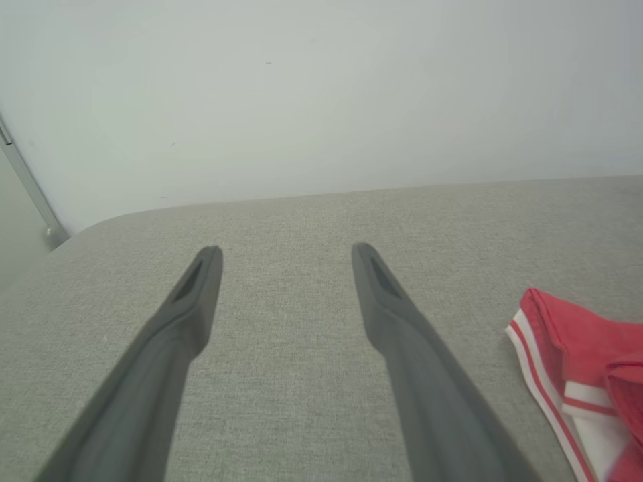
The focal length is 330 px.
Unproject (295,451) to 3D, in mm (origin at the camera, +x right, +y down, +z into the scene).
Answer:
(-14, 115, 179)

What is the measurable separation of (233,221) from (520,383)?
323mm

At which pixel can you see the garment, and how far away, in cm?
(612,362), 14.9 cm

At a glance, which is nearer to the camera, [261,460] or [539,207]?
[261,460]

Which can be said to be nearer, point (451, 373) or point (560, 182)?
point (451, 373)

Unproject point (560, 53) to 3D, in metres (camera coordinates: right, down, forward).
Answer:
(0.374, -0.294, 0.505)

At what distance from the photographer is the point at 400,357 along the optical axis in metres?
0.073

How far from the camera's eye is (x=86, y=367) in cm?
23.2

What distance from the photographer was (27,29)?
0.501 meters

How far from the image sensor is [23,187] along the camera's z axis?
2.100 feet

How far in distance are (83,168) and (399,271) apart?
694mm

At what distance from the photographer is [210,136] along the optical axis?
23.62 inches

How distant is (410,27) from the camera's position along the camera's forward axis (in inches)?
19.44

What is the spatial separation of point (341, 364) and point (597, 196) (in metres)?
0.362

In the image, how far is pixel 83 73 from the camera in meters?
0.542

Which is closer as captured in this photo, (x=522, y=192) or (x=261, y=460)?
(x=261, y=460)

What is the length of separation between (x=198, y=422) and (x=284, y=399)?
0.175 feet

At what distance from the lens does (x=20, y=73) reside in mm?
542
